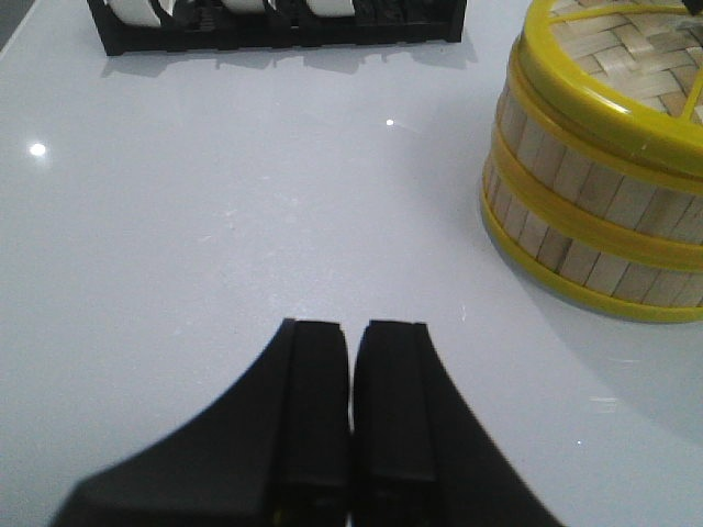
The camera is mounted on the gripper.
Q1. Checking: how far is the spot at (316, 70) from my camera right now?
A1. roughly 584 mm

Q2. Estimate the distance between the camera and the spot at (312, 139).
A2. roughly 503 mm

Q3. Distance of the spot at (280, 78) from the lens?
A3. roughly 575 mm

Q4. please estimate depth for the spot at (515, 224)
A4. roughly 385 mm

Q5. What is the Euclidean distance between the spot at (481, 415) and the spot at (280, 78)?
A5. roughly 405 mm

